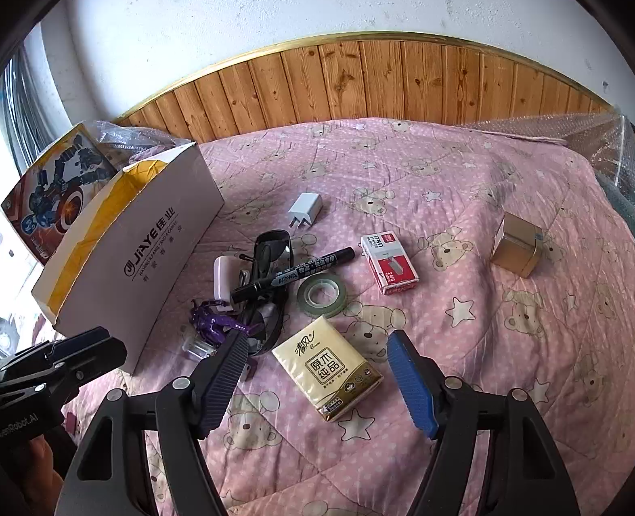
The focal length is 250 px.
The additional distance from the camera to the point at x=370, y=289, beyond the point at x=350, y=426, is 7.9 cm.
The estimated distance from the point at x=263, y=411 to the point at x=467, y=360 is 17.3 cm.
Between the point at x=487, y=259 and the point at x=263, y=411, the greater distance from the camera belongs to the point at x=487, y=259.
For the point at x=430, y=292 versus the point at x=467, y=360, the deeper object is the point at x=430, y=292.
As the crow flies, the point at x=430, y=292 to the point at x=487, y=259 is 8.3 cm.
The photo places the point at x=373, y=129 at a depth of 48.8 cm.
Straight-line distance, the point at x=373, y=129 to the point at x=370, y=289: 40.9 cm.
